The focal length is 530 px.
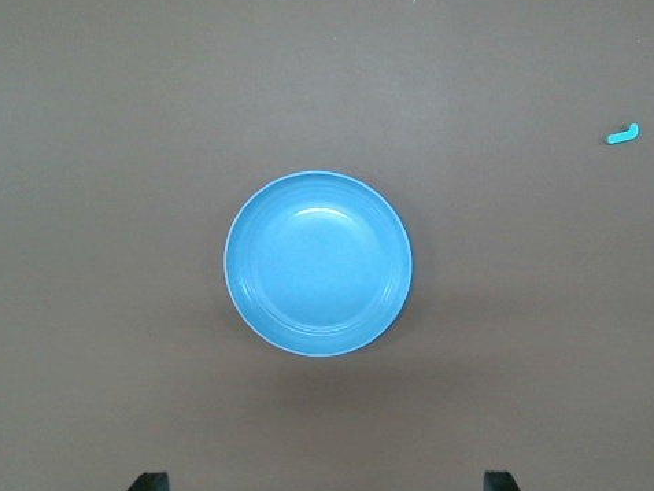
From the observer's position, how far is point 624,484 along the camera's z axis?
584mm

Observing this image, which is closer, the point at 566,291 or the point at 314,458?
the point at 566,291

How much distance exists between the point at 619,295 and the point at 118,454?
603mm

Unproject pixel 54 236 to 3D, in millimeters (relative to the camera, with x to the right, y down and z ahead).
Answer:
(-298, -9, 602)

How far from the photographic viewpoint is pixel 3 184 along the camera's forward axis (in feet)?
1.965

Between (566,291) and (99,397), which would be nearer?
(566,291)

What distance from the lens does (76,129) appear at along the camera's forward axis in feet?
1.921

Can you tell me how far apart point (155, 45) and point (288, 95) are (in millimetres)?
144

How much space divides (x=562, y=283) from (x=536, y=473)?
0.749 ft

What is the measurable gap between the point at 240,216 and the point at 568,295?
0.363m

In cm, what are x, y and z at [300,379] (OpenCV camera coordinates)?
(-2.9, 15.3, 60.0)

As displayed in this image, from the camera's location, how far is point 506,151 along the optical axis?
0.554 meters

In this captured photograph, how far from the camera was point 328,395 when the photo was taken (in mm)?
599

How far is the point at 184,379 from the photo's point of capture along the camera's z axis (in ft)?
2.001

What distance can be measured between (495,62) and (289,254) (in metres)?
0.291

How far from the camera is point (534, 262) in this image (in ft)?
1.853

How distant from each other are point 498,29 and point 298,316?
364 mm

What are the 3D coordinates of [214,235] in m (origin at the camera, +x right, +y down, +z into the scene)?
(-0.121, -0.010, 0.587)

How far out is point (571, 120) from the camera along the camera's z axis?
54.5cm

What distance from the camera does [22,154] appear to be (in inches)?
23.36
